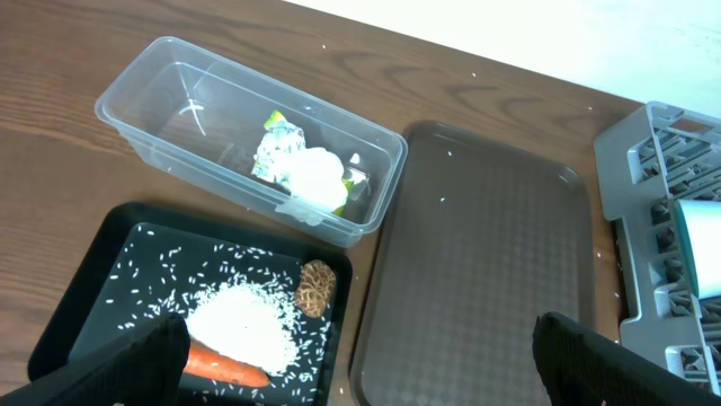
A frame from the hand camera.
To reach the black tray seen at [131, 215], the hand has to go left.
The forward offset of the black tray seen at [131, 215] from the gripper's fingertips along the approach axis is 11.5 in.
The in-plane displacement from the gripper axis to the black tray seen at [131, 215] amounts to 10.3 in left and 4.8 in down.
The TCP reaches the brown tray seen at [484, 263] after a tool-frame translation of 6.4 in right, 8.5 in down and 13.2 in forward.
